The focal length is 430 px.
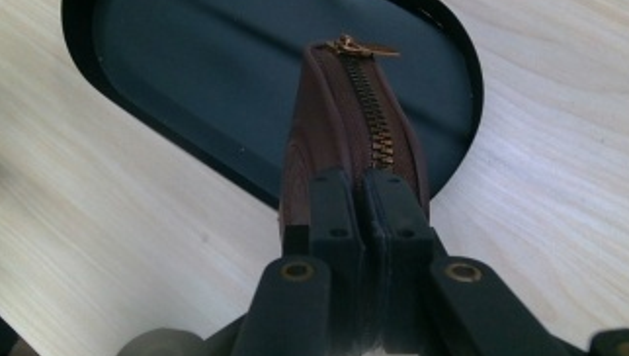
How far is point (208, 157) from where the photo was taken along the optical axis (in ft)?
0.96

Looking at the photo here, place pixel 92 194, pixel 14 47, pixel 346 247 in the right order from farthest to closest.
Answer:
pixel 14 47, pixel 92 194, pixel 346 247

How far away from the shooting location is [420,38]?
263mm

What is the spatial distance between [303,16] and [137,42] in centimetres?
12.7

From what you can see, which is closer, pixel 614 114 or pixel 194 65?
pixel 614 114

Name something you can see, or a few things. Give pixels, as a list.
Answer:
- brown zip pouch [352,128]

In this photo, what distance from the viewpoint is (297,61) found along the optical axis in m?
0.28

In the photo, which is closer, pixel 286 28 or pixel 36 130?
pixel 286 28

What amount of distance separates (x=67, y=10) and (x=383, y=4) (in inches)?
8.67

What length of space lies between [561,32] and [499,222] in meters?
0.12

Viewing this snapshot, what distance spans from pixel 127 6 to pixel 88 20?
3.2 cm

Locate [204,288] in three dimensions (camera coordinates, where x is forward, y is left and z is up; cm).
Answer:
(29.0, 7.5, -7.5)

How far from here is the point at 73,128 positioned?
0.32 meters

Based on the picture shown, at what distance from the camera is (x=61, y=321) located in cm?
31.4

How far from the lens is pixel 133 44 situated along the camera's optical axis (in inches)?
12.30

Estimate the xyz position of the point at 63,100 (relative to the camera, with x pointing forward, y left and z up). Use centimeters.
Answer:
(32.3, 19.2, 5.9)

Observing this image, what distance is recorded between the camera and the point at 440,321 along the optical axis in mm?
67

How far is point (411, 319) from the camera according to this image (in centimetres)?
8.0
